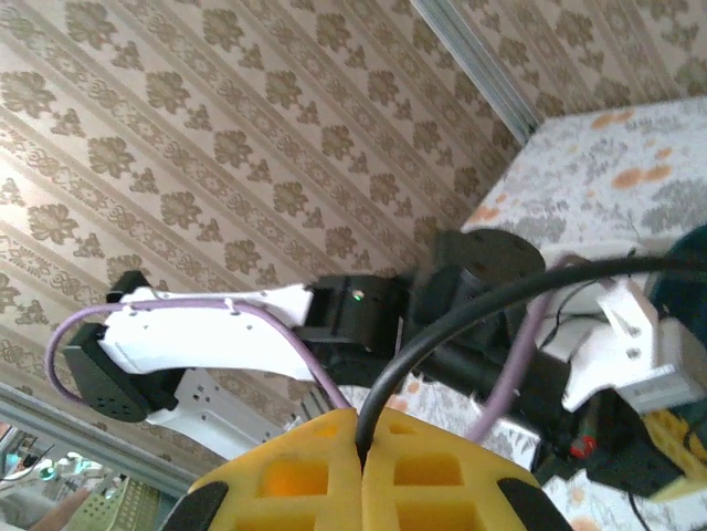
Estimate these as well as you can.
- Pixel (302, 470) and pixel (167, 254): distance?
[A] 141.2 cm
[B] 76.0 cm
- B
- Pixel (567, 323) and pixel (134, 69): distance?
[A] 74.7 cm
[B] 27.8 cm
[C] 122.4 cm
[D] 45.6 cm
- A
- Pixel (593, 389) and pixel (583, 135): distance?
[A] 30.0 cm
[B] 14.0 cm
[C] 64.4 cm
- C
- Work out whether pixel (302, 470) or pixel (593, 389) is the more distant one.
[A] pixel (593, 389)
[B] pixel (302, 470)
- A
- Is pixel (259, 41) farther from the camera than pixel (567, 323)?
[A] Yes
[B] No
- A
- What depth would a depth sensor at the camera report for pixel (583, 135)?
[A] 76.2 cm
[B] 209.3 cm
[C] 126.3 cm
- A
